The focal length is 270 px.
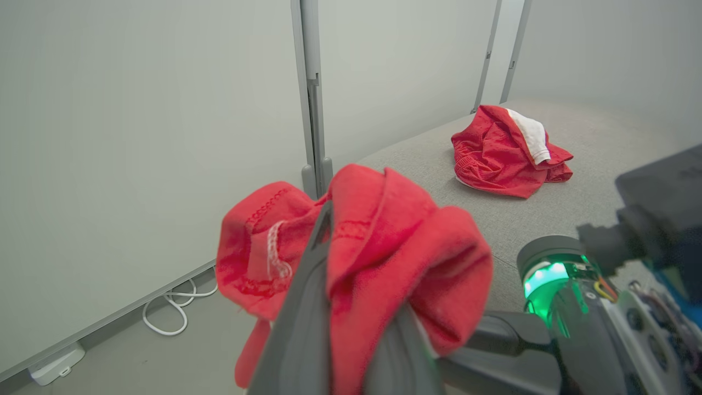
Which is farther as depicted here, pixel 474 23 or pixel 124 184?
pixel 474 23

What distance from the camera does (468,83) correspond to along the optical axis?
133.0 cm

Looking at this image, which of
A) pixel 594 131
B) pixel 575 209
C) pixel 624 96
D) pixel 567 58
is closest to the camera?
pixel 575 209

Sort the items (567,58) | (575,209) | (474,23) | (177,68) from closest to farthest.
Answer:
(575,209)
(177,68)
(567,58)
(474,23)

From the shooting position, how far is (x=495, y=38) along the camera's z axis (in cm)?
127.1

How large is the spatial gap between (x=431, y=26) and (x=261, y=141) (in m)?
0.766

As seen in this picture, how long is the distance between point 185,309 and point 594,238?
0.841m

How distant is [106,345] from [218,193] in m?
0.441

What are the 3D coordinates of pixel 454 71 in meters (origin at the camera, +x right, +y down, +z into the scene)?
(0.466, -0.533, 1.200)

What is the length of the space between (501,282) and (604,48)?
3.628ft

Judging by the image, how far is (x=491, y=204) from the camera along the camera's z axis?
42.6cm

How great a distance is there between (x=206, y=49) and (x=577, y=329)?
67.0cm

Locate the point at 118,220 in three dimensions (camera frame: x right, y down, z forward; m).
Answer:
(-0.476, 0.065, 0.532)

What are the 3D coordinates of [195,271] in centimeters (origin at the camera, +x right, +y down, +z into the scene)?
(-41.1, 21.9, 70.0)

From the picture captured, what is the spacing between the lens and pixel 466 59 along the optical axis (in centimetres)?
123.2

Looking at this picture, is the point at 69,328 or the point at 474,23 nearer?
the point at 69,328

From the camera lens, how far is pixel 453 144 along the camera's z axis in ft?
1.823

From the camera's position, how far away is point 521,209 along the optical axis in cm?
41.0

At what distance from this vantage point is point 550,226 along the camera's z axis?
1.239 feet

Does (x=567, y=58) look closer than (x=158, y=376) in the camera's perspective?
No

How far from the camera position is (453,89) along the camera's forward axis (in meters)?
1.262

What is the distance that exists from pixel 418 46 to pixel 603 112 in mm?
625

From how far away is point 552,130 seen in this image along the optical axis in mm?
668
